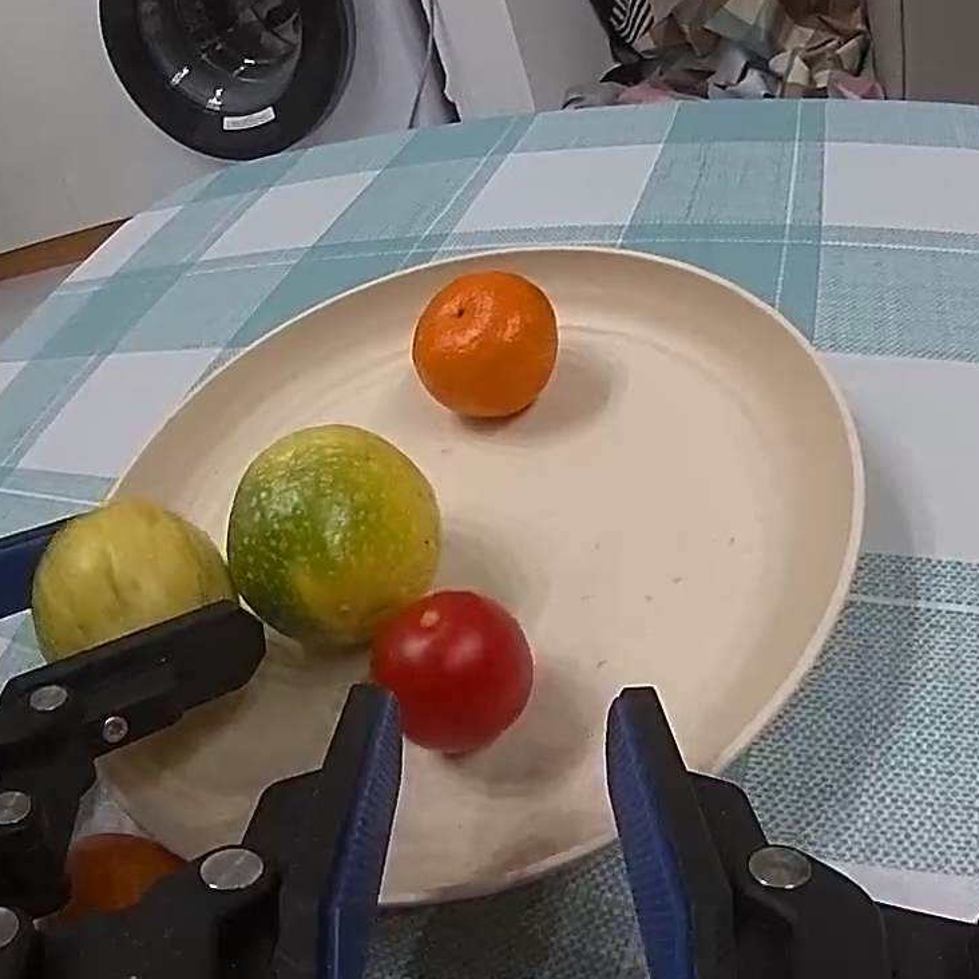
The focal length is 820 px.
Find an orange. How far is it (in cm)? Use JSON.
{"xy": [488, 335], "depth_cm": 20.9}
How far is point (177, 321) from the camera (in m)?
0.348
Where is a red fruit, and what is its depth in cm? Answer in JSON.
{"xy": [451, 654], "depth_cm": 14.5}
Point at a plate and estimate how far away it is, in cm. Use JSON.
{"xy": [666, 522], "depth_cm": 19.1}
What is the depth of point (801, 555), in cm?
16.3
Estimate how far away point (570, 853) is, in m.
0.120
